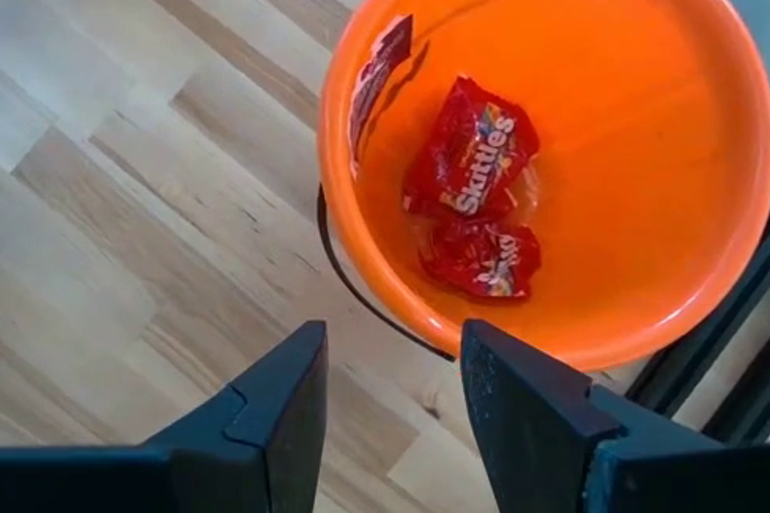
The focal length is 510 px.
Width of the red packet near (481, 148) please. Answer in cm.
approximately 5.4 centimeters
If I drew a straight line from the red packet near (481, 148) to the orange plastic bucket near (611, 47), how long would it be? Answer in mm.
approximately 84 millimeters
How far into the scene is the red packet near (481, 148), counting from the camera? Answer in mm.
approximately 288 millimeters
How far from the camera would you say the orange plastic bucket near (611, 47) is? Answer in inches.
approximately 8.7 inches
